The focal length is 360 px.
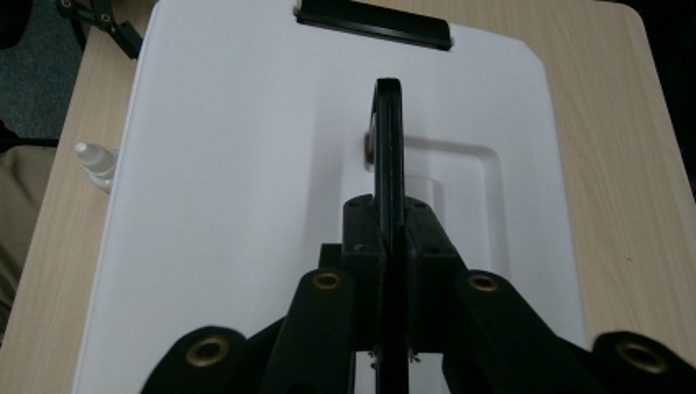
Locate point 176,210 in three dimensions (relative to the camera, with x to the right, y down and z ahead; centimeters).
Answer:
(-5.0, 0.4, 10.3)

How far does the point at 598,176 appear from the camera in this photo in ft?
1.157

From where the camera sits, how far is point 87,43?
339 mm

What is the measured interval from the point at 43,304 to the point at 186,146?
256mm

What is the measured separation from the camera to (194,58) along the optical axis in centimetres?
12.6

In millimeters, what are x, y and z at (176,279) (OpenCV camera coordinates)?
(-46, 22, 96)

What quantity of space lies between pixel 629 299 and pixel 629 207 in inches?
3.52

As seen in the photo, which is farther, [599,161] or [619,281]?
[599,161]

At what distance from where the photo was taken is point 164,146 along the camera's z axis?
0.363 feet

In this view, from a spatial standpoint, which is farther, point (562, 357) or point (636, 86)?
point (636, 86)

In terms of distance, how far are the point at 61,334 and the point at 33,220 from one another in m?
0.162

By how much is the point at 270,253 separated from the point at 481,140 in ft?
0.301

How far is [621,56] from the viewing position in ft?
1.319

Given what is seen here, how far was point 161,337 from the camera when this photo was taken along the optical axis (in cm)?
9.1

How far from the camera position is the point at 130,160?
4.18 inches

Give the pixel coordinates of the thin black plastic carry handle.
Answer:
(388,148)

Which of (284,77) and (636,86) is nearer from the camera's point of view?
(284,77)

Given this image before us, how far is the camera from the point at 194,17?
133 millimetres
